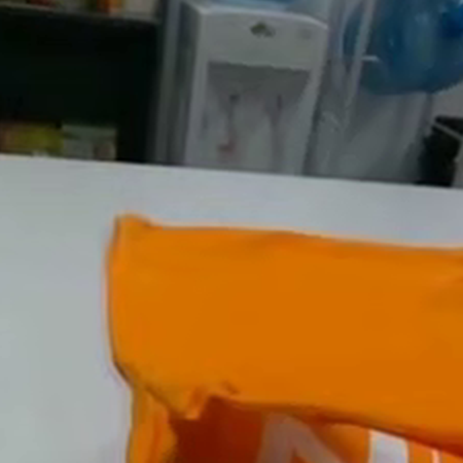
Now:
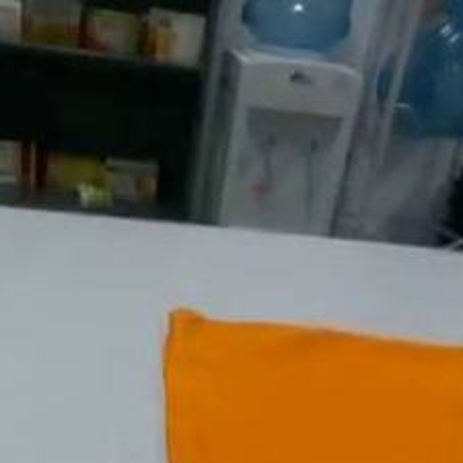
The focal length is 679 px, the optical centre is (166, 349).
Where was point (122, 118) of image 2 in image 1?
[76, 81]
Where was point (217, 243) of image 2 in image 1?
[172, 181]
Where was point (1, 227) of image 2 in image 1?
out of view
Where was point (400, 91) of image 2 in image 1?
[367, 43]
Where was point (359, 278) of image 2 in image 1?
[340, 215]
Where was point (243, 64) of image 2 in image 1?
[202, 16]
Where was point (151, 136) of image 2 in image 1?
[108, 100]
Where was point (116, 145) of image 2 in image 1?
[71, 110]
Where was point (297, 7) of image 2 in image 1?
out of view
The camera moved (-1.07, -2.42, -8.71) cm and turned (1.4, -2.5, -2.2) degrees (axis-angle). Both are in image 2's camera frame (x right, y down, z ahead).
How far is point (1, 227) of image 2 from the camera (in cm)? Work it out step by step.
Same point in image 1: out of view, so can't triangulate
Depth by eye: about 65.7 cm
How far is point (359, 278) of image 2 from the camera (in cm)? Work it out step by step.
Same point in image 1: (340, 215)
Lens distortion: small
Without the rotation = (340, 215) rotated by (-1.4, 2.5, 2.2) degrees = (376, 238)
Disparity in y = 238 - 278 = -40 px
Pixels from centre = 238 - 349 = -111 px
Depth = (focal length * move down - pixels from centre * move ahead) / disparity = (679 * (-2.42) - (-111) * (-8.71)) / (-40) = (-1643.18 - 966.81) / (-40) = -2609.99 / (-40) = 65.2 cm
